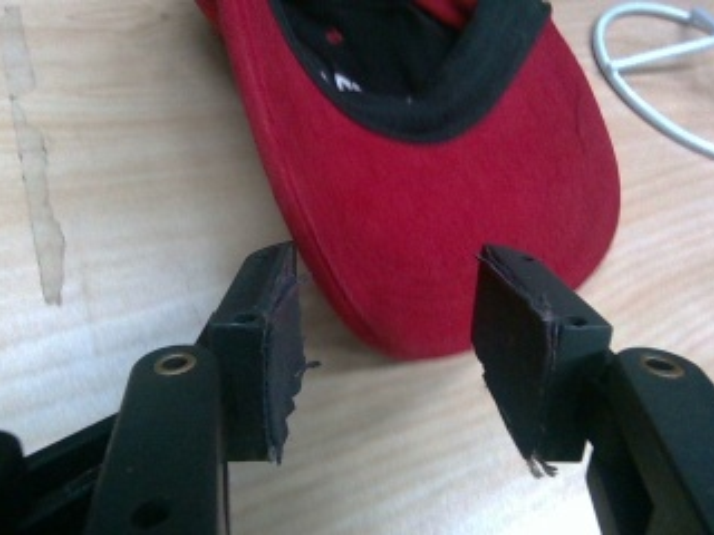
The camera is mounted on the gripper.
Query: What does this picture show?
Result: A robot gripper's two black fingers are open around the brim of a red cap lying on a light wood-grain surface, with a pale looped object in the top right corner.
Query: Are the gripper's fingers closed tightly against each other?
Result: No, they are spread apart with a gap between them.
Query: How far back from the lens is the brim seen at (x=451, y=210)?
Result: 18.3 centimetres
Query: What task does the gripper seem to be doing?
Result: Picking up a cap
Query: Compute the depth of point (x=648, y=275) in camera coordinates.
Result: 20.2 centimetres
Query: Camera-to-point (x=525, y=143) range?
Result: 21.0 centimetres
